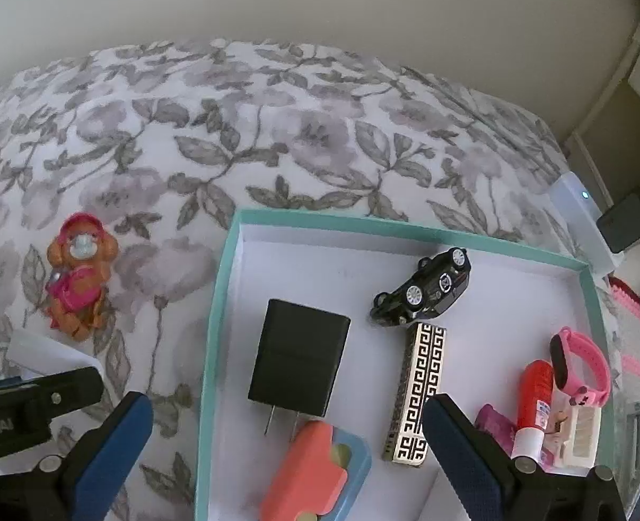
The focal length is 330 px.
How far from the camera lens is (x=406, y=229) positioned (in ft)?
0.647

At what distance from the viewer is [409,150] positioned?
0.265 m

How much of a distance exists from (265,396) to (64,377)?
9.4 centimetres

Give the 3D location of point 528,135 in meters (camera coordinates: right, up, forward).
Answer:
(0.282, 0.175, 0.352)

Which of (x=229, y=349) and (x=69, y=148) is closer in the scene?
(x=229, y=349)

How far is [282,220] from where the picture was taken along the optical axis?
0.190 m

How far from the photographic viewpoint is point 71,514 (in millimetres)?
39

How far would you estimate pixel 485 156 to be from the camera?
11.72 inches

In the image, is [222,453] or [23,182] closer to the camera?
[222,453]

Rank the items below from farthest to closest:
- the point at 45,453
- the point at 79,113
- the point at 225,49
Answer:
the point at 225,49 → the point at 79,113 → the point at 45,453

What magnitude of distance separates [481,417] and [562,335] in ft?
0.314

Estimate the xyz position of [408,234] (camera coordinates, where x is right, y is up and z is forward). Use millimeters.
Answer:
(56, 17, 201)

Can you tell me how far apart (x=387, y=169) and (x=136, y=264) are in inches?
8.06

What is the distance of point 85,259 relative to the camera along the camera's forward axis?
0.160 m

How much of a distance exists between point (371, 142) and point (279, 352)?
196mm

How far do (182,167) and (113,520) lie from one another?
25.0cm

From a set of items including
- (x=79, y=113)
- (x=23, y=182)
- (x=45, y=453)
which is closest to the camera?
(x=45, y=453)

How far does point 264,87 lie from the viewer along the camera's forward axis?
29.6 centimetres

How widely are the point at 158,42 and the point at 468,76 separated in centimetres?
44.7

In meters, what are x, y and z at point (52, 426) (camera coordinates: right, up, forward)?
(-0.162, -0.097, 0.129)

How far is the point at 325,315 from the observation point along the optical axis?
15.7 cm

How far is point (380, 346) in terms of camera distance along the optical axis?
0.185 meters

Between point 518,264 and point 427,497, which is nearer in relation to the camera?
point 427,497
